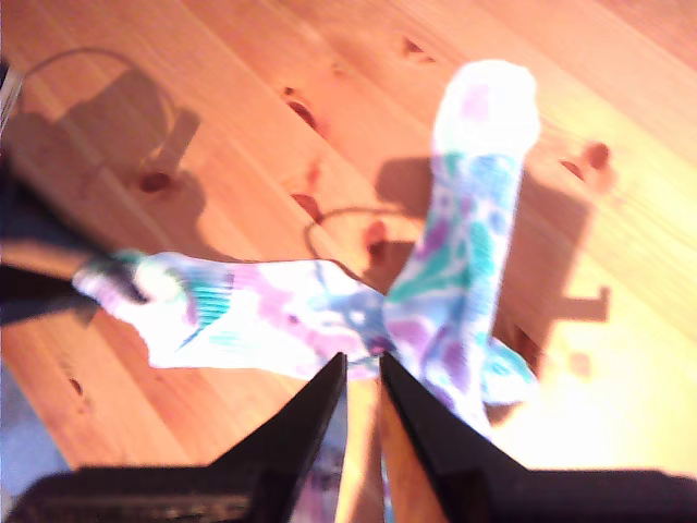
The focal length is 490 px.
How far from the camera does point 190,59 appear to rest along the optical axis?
0.405 metres

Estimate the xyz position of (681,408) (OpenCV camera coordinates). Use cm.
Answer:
(18.7, 8.4, 28.5)

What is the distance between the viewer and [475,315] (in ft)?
0.913

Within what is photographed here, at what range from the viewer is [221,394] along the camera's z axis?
0.364 metres

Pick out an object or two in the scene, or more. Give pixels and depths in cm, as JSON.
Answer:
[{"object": "socks", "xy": [457, 251], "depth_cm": 30.3}]

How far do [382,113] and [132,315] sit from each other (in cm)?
21.3

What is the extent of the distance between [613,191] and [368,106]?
0.173 metres

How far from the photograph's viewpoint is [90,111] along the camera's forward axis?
426 mm

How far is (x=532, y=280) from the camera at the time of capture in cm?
31.5

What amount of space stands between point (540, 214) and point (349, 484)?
0.217 m

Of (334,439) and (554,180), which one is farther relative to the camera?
(554,180)

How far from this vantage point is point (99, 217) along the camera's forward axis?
0.411m

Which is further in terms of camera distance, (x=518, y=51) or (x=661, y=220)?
(x=518, y=51)

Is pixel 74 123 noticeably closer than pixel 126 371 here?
No

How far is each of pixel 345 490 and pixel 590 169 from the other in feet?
0.860

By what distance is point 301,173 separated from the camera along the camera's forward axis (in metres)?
0.367

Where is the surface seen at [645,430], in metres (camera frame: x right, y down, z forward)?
(0.168, 0.099, 0.289)

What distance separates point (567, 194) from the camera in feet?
1.035
